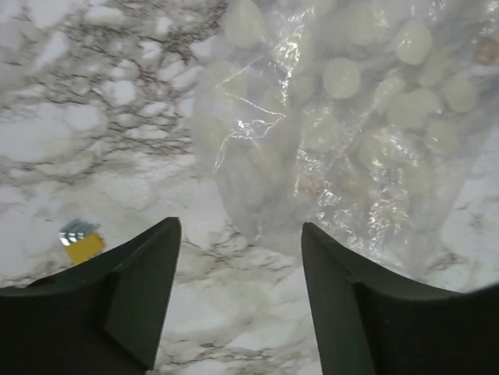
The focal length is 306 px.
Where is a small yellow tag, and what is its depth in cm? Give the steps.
Position in the image: (80, 244)
Endpoints: (65, 247), (96, 232)
Size in pixels = √((96 - 65)² + (247 - 232)²) = 34 px
Actual size ≈ 3.2 cm
Distance from the camera = focal length × actual size / size in pixels = 306 × 3.2 / 34 = 28.8 cm
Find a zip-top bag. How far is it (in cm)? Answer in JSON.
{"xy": [343, 117], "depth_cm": 27.2}
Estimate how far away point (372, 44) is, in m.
0.263
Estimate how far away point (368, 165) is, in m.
0.277
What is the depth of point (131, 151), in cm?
28.2
